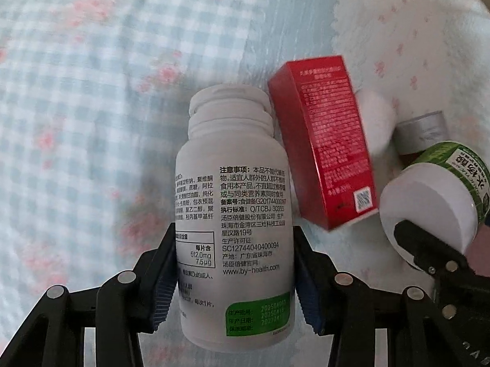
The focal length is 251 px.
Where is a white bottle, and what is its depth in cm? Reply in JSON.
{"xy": [232, 211], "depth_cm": 9.1}
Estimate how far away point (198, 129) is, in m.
0.107
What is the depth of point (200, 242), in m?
0.092
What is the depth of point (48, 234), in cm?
14.4
